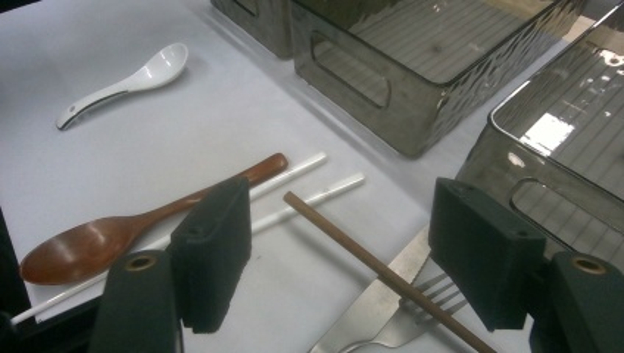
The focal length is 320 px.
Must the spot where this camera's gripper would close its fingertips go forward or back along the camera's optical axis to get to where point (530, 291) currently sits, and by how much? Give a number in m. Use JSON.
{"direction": "back", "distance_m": 0.044}

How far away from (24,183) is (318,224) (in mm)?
242

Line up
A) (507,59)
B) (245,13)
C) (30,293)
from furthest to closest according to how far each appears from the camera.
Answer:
(245,13), (507,59), (30,293)

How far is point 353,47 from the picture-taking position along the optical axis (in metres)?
0.221

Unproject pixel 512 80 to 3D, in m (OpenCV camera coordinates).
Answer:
(0.188, -0.091, 0.295)

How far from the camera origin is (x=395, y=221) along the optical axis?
0.225 m

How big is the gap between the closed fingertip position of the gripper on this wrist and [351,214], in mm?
119

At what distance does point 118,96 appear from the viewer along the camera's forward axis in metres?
0.292

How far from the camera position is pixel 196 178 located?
0.821ft

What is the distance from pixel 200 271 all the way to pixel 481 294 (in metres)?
0.066

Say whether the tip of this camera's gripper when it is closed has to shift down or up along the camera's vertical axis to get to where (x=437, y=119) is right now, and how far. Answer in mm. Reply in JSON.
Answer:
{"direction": "up", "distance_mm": 48}

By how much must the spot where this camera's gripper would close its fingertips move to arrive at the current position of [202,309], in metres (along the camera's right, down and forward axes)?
(-0.033, 0.021, -0.042)

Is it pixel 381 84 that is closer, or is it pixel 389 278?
pixel 389 278

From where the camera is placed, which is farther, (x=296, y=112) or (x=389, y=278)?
(x=296, y=112)

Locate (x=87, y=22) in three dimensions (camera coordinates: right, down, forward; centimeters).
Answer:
(-26.4, -18.3, 37.4)

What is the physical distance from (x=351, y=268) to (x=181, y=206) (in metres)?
0.125

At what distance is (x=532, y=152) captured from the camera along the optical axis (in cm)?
16.0

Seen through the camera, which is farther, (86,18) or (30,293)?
(86,18)

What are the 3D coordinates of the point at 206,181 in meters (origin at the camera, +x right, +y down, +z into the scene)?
(-0.081, 0.003, 0.248)

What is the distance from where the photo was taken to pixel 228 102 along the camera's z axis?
0.295 meters

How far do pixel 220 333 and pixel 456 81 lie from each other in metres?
0.207

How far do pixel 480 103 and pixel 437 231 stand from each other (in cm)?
21.8

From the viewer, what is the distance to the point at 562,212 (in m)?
0.216

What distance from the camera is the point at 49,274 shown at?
19.8 centimetres

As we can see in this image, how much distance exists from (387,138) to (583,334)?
21.3 cm

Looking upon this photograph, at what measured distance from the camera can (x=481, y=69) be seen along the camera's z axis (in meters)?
0.214

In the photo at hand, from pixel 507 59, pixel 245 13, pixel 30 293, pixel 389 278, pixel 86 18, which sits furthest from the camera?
pixel 86 18
